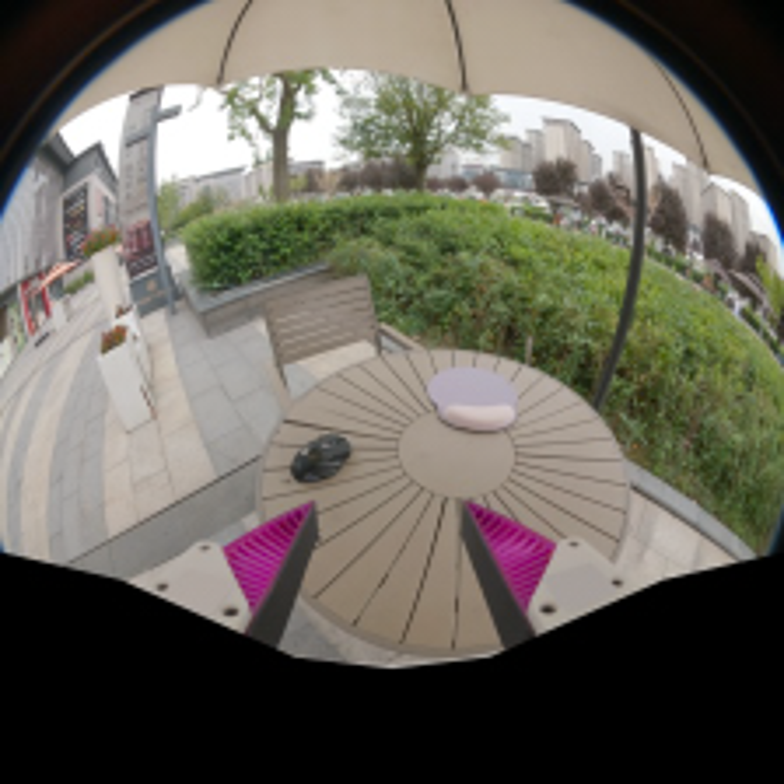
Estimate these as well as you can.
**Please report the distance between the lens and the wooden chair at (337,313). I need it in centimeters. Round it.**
128cm

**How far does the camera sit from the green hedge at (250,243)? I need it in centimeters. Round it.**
285cm

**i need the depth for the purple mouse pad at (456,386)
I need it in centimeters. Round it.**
78cm

